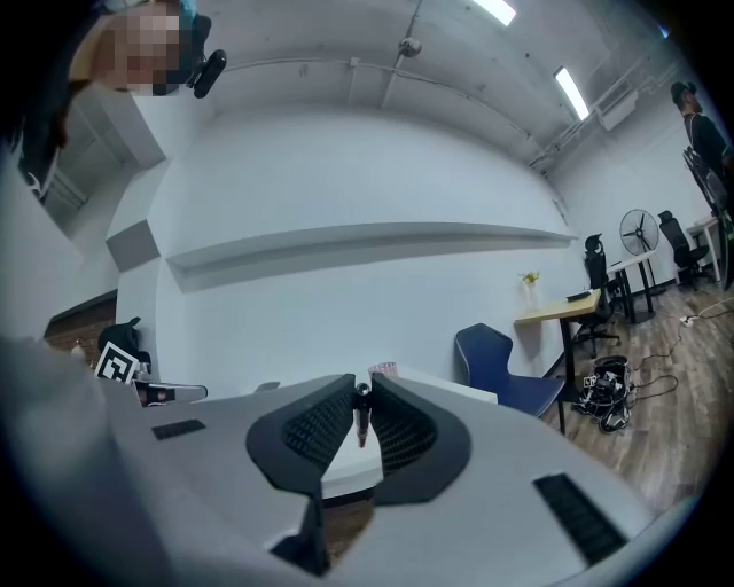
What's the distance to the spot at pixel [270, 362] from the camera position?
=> Its depth is about 75.2 cm.
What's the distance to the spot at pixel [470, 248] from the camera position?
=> Its depth is about 128.8 cm.
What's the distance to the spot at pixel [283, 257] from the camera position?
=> Its depth is about 91.9 cm.
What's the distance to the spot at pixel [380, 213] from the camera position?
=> Its depth is about 93.7 cm.
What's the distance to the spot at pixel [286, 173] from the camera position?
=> Its depth is about 88.6 cm.
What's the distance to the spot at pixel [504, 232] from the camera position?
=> Its depth is about 138.2 cm.
